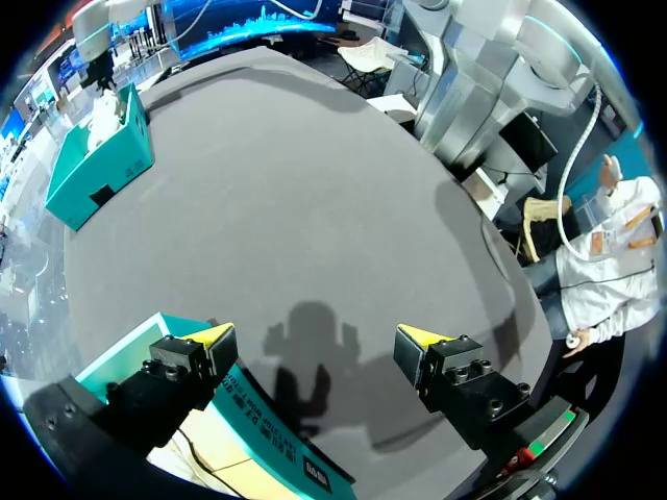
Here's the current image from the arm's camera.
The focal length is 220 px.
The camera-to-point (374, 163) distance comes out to 45 cm.
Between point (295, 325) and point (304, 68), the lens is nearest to point (295, 325).
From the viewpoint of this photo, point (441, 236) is 40 cm away.
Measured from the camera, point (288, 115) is 48 cm away.
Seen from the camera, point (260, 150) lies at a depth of 42 cm.
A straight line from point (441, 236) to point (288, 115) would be 46 cm long.
